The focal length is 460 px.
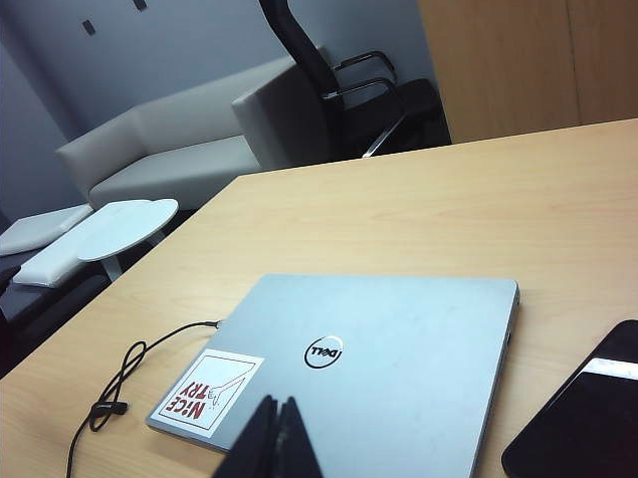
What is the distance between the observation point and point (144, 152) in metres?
3.459

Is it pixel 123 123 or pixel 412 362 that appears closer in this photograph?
pixel 412 362

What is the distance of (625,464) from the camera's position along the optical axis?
27.5cm

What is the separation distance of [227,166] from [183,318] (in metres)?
1.872

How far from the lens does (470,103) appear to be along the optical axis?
1.914 metres

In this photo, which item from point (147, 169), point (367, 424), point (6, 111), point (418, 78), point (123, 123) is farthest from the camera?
point (6, 111)

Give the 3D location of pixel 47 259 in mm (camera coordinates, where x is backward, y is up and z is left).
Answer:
(-2356, -105, 1381)

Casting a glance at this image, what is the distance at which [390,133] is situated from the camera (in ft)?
6.728

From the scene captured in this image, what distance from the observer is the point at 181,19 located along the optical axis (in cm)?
290.8

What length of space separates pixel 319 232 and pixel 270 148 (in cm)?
161.8

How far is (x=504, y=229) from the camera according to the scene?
532 millimetres

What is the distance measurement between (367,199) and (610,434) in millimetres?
491

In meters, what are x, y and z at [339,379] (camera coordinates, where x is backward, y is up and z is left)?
(-0.410, -0.126, -0.018)

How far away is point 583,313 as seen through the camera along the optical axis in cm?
39.3

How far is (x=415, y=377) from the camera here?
1.247 feet

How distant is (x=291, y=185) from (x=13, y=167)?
3851mm

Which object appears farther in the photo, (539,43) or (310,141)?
(310,141)

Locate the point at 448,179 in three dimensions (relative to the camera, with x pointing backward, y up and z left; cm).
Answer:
(-68.9, 9.0, -19.6)

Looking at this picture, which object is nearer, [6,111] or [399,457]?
[399,457]

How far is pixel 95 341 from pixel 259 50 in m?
2.477

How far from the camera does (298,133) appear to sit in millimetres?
2407

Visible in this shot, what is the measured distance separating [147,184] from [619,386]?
282.6 centimetres

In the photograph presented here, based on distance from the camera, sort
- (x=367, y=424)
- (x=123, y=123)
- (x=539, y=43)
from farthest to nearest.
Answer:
(x=123, y=123), (x=539, y=43), (x=367, y=424)
